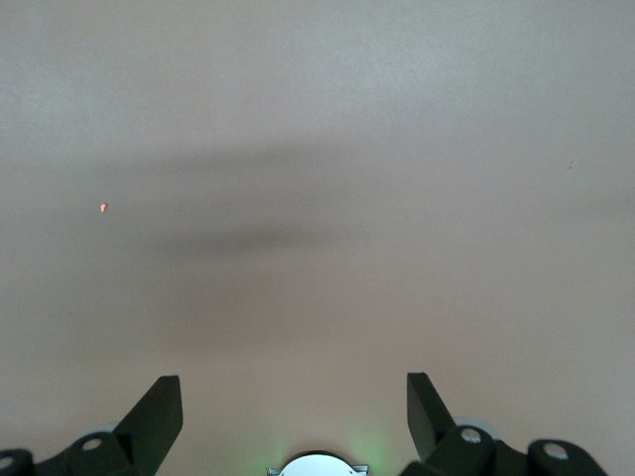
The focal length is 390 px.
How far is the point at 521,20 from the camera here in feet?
1.501

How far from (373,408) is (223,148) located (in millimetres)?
490

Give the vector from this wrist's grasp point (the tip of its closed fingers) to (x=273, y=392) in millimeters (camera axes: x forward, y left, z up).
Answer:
(486, 68, -199)

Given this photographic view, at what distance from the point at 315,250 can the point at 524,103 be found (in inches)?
13.30

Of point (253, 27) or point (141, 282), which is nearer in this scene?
point (253, 27)

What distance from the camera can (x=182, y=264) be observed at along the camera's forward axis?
1.878 ft

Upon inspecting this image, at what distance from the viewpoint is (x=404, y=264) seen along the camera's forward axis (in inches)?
22.31

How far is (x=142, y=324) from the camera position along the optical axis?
0.609 m

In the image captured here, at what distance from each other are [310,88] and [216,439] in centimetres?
61.5

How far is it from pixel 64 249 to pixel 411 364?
0.565m

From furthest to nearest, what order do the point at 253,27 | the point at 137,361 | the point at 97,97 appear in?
the point at 137,361, the point at 97,97, the point at 253,27

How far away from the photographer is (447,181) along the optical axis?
524mm

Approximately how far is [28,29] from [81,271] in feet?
1.069

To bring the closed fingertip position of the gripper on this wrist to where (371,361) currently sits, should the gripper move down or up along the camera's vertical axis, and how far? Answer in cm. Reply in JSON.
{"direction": "down", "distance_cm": 13.9}

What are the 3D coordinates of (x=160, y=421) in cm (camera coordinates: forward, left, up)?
(12.9, 5.4, -6.2)

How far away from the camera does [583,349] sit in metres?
0.611

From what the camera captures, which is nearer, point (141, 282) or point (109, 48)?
point (109, 48)

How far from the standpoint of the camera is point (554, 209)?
1.753 ft

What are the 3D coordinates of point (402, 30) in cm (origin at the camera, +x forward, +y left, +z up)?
(46.3, -10.0, 25.5)

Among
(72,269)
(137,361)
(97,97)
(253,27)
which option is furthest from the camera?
(137,361)

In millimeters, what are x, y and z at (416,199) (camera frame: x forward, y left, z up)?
(534, -134, 55)

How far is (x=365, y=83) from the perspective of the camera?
1.589 feet

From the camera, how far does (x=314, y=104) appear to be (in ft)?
1.620

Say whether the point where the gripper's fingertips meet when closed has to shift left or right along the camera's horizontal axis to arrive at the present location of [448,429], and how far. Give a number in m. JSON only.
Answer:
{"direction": "right", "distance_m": 0.049}

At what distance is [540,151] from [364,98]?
0.245m

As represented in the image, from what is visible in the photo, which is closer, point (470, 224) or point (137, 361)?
point (470, 224)

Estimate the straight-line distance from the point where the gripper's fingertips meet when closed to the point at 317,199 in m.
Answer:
0.390
